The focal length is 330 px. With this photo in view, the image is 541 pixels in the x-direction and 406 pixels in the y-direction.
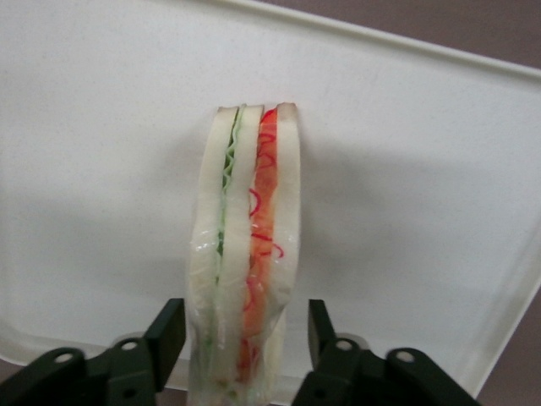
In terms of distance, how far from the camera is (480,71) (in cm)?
18.6

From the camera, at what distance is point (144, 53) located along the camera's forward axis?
0.593 feet

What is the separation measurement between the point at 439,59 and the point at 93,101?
199mm

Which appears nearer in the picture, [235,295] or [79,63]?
[235,295]

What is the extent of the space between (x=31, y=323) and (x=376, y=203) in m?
0.27

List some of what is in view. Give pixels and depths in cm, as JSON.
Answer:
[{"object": "cream tray", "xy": [102, 169], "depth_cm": 20.3}, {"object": "sandwich", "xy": [246, 245], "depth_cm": 13.6}]

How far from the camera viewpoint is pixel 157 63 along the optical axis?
18.3cm

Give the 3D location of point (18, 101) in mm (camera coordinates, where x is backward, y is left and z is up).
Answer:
(-189, 147, 62)

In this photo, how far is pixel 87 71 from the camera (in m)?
0.18

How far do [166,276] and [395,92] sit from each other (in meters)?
0.19

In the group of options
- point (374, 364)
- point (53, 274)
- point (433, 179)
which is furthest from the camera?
point (53, 274)

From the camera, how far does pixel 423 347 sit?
0.833ft

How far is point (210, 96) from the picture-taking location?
0.619ft

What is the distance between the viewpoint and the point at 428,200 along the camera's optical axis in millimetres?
212

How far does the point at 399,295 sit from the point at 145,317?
18.7 cm

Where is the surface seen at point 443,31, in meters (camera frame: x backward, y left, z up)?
(-0.179, -0.094, 0.096)

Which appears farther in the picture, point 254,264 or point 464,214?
point 464,214

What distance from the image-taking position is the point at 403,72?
18.6 cm
